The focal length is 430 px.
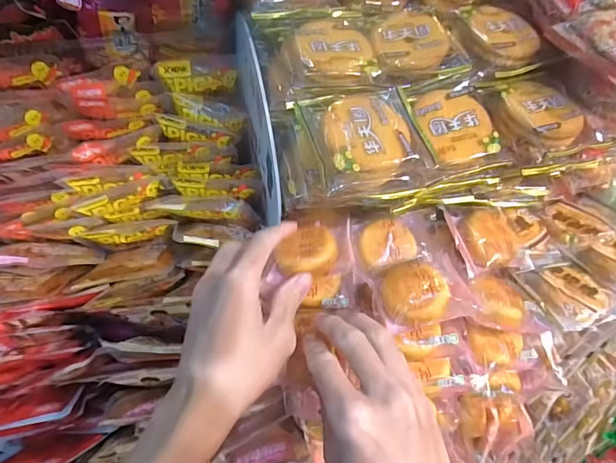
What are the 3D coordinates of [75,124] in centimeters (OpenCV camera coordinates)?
(-24.0, -11.0, 44.8)

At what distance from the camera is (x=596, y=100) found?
0.362 m

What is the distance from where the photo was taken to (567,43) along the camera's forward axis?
13.60 inches

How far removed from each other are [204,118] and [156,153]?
2.53 inches

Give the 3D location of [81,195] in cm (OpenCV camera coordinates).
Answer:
(-22.2, -3.5, 42.6)

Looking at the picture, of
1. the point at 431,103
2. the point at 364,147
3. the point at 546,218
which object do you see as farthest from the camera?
the point at 546,218

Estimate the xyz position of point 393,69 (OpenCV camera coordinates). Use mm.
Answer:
(70, -134, 360)

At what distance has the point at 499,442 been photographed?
0.449m

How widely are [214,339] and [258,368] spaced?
36mm

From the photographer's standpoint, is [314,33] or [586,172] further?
[586,172]

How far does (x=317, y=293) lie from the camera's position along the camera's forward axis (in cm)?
38.5

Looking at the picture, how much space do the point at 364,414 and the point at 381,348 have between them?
0.054 metres

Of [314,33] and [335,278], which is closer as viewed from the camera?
[314,33]

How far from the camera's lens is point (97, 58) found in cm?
46.9

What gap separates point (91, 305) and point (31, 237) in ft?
0.301

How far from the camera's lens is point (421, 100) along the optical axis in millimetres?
349

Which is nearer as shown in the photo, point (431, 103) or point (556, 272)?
point (431, 103)

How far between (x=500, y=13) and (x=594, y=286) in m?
0.261

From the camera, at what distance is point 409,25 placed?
377 millimetres

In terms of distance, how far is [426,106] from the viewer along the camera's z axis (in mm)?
346

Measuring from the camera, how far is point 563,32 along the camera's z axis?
0.348 metres

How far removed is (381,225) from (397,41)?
158 mm

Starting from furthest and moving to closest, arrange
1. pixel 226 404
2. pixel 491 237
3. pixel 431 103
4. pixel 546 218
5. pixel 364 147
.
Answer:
1. pixel 546 218
2. pixel 491 237
3. pixel 431 103
4. pixel 364 147
5. pixel 226 404
